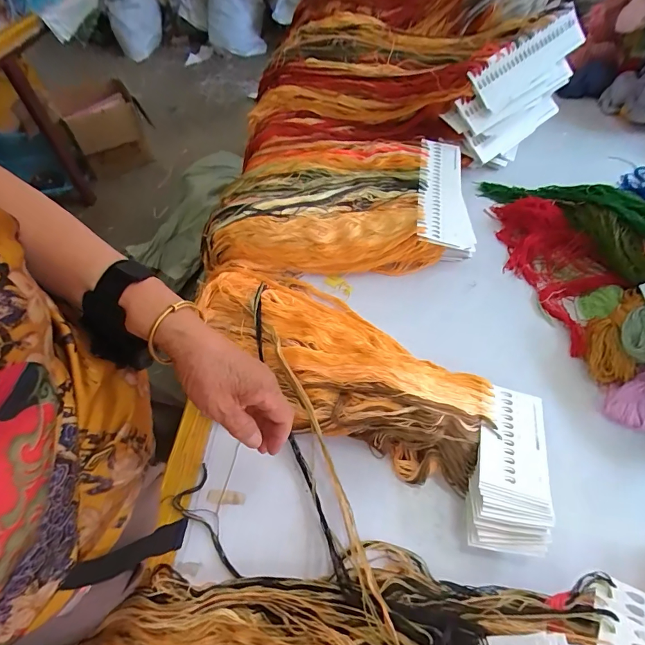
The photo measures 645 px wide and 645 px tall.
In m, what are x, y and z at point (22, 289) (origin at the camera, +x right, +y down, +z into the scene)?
(-0.164, -0.018, 0.215)

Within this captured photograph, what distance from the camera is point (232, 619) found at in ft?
1.284

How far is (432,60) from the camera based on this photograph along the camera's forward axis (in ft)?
2.571

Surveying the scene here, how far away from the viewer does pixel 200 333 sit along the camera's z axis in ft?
1.036

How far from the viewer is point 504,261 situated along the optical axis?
2.222 feet

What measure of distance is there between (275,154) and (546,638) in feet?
2.737

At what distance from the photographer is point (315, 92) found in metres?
0.849

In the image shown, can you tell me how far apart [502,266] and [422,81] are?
40.6 centimetres

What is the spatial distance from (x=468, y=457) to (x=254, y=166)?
670mm

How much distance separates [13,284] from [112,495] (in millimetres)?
180

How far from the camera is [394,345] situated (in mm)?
598

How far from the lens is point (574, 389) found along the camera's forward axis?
0.568 meters

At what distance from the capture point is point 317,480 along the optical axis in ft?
1.617

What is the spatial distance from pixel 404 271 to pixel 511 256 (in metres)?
0.192

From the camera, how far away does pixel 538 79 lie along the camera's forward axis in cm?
76.5

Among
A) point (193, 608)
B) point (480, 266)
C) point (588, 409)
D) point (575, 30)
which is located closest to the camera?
point (193, 608)

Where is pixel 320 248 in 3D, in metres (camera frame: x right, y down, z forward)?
(-0.003, -0.125, 0.670)

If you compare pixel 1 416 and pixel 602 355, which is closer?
pixel 1 416

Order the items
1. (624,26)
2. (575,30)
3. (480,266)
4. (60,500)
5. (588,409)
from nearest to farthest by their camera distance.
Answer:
(60,500) < (588,409) < (480,266) < (575,30) < (624,26)

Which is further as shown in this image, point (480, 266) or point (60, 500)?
point (480, 266)

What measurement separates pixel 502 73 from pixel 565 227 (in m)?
0.325

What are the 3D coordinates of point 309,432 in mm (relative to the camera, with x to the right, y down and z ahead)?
(-16, 143, 512)
